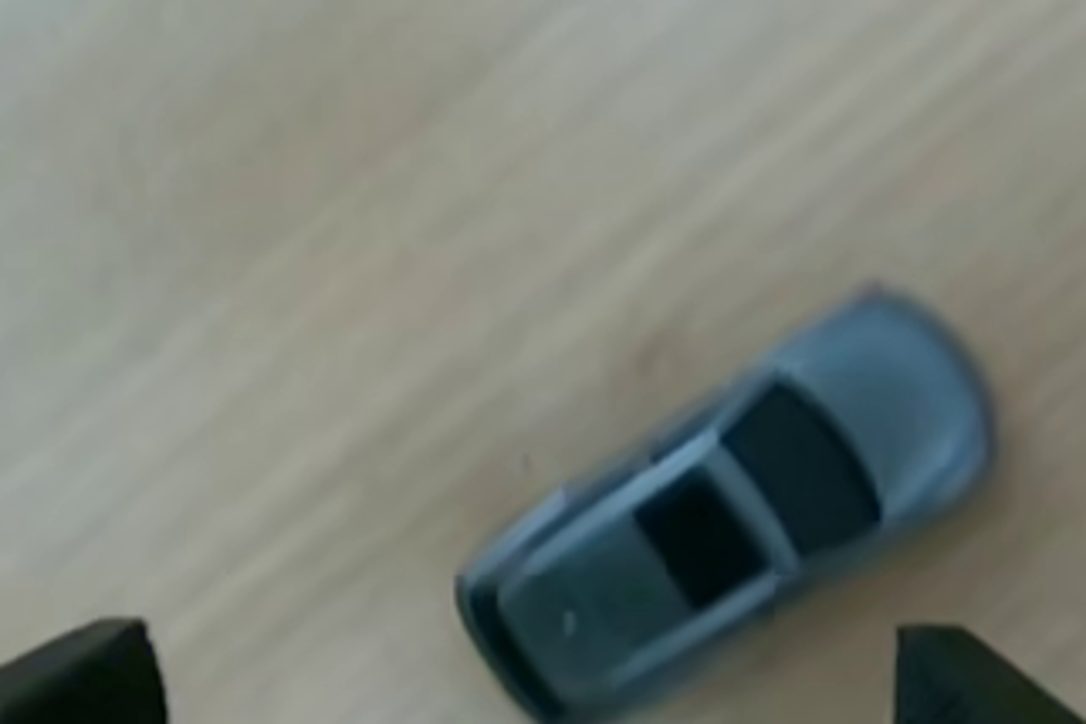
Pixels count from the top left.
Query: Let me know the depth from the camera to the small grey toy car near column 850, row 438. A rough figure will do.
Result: Roughly 15 cm from the viewpoint.
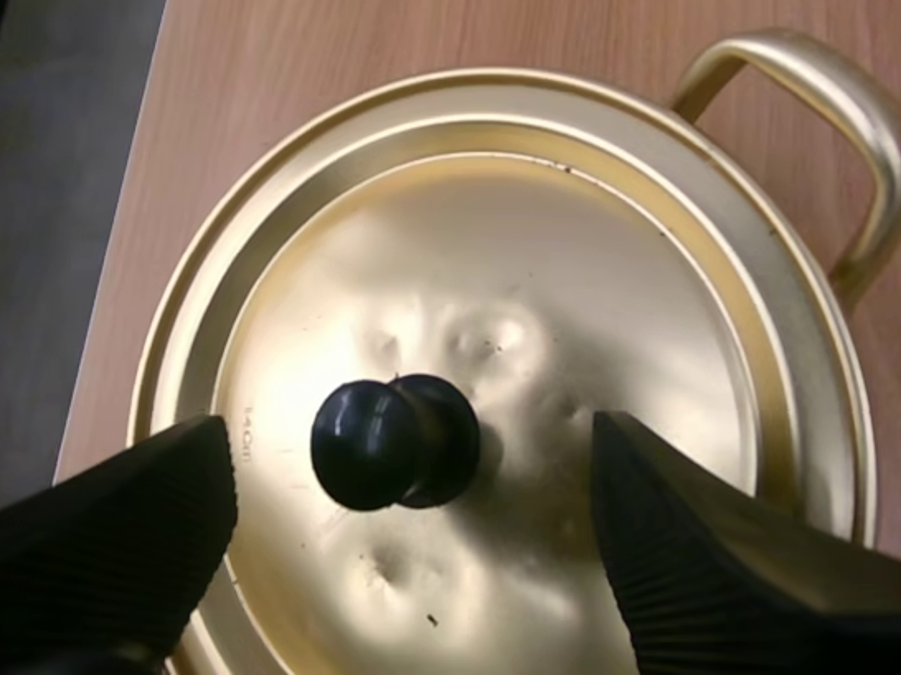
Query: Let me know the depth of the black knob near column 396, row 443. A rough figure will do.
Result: Roughly 11 cm from the viewpoint.
